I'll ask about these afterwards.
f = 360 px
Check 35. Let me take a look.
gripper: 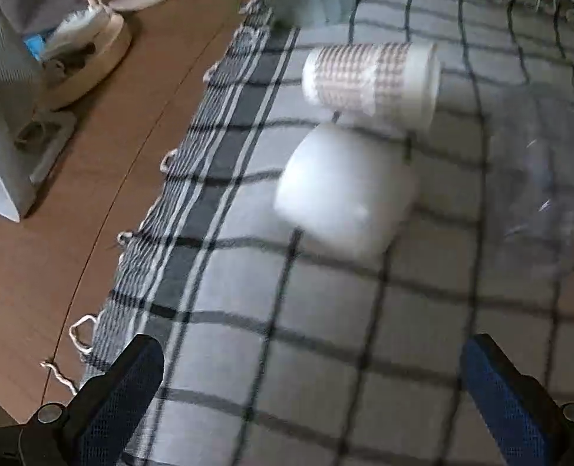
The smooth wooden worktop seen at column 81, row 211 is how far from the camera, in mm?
The camera is separated from the smooth wooden worktop seen at column 81, row 211 by 302mm.

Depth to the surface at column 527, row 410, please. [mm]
The depth of the surface at column 527, row 410 is 63mm.

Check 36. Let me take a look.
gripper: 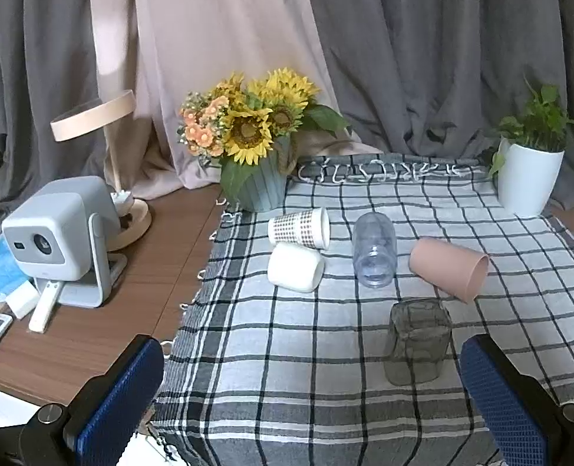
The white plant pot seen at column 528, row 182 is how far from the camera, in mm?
Relative to the camera, the white plant pot seen at column 528, row 182 sits at a depth of 584mm.

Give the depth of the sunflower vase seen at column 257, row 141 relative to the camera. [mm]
The z-distance from the camera to the sunflower vase seen at column 257, row 141 is 577mm.

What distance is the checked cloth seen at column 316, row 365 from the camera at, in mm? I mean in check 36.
The checked cloth seen at column 316, row 365 appears at a camera distance of 420mm.

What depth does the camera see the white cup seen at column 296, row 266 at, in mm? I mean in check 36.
The camera is separated from the white cup seen at column 296, row 266 by 503mm.

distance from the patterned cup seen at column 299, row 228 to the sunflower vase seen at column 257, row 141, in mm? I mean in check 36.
The vector from the patterned cup seen at column 299, row 228 to the sunflower vase seen at column 257, row 141 has a length of 156mm.

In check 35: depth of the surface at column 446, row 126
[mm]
In camera coordinates, the surface at column 446, row 126 has a depth of 257mm.

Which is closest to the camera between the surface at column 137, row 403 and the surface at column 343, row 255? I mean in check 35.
Comparing the surface at column 137, row 403 with the surface at column 343, row 255, the nearer to the camera is the surface at column 137, row 403.

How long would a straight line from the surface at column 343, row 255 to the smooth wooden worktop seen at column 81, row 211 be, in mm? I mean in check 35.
A string stretched from the surface at column 343, row 255 to the smooth wooden worktop seen at column 81, row 211 would measure 243mm.

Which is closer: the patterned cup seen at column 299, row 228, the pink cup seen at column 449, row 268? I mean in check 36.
When the patterned cup seen at column 299, row 228 and the pink cup seen at column 449, row 268 are compared by distance to the camera, the closer is the pink cup.

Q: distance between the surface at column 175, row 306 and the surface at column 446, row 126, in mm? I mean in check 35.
distance from the surface at column 175, row 306 to the surface at column 446, row 126 is roughly 243mm

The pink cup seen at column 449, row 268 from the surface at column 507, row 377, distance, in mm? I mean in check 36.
A string stretched from the pink cup seen at column 449, row 268 to the surface at column 507, row 377 would measure 416mm.

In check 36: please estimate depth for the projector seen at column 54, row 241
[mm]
Looking through the camera, the projector seen at column 54, row 241 is about 451mm away.

